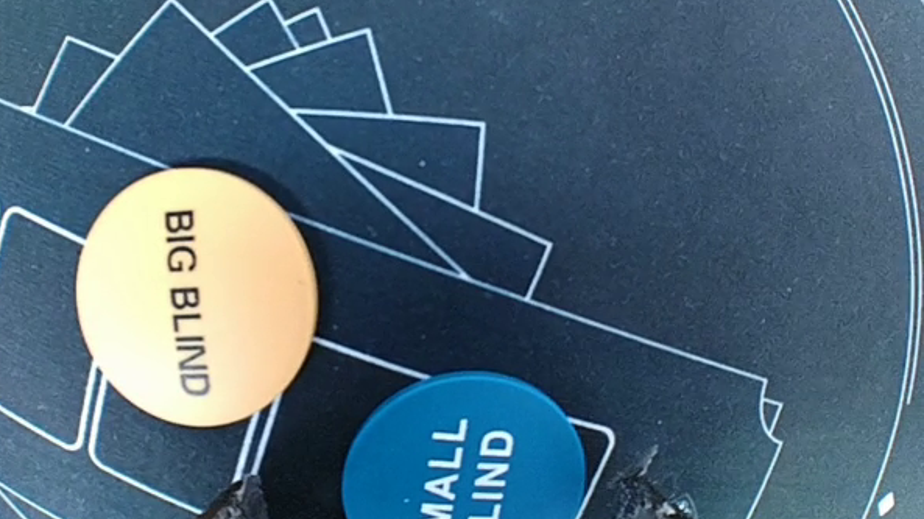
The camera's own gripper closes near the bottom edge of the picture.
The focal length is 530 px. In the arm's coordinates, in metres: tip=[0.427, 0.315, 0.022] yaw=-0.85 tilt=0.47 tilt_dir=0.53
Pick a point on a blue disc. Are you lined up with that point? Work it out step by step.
Blue disc: pixel (465, 468)
Where the gripper would land: (440, 506)
Gap right in the image ≈ 0.005 m
Gap up in the image ≈ 0.009 m
Image right, in the arm's axes = (cos(yaw), sin(yaw)) = (cos(-0.85), sin(-0.85)) = (0.660, -0.751)
Image up, in the arm's axes = (-sin(yaw), cos(yaw)) = (0.751, 0.660)
Move = gap right * image right + gap up * image up = 0.005 * (0.660, -0.751) + 0.009 * (0.751, 0.660) = (0.010, 0.002) m
Target = tip + move = (0.427, 0.315) + (0.010, 0.002) = (0.437, 0.317) m
Distance to move = sqrt(0.010^2 + 0.002^2) = 0.010 m
Lined up (within 0.02 m)? 0.010 < 0.02, so yes
